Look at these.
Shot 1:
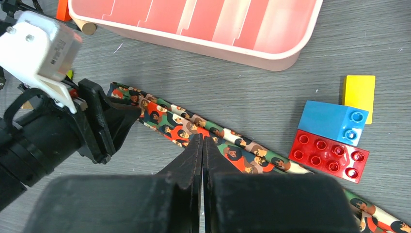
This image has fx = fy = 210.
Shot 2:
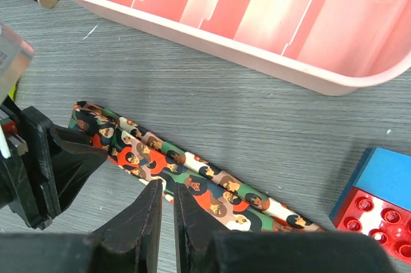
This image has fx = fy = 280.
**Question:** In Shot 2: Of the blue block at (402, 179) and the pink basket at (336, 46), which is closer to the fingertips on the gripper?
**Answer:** blue block

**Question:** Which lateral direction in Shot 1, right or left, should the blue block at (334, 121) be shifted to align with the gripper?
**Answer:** left

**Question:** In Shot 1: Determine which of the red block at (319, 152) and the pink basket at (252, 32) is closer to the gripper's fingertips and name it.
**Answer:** red block

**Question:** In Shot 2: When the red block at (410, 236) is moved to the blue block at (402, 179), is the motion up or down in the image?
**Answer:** up

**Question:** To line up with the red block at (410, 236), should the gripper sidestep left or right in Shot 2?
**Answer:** right

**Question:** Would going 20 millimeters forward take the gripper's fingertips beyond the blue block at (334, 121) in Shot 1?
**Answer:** no

